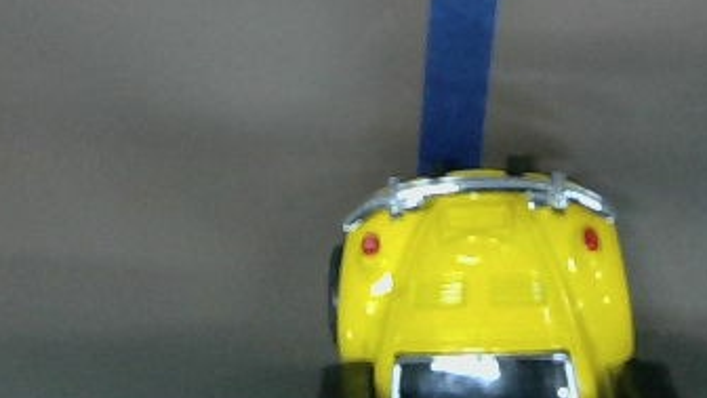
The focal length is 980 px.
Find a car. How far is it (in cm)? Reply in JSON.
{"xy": [480, 300], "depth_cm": 13.9}
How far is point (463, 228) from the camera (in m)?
0.143
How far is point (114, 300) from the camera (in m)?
0.178
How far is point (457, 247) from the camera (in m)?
0.142
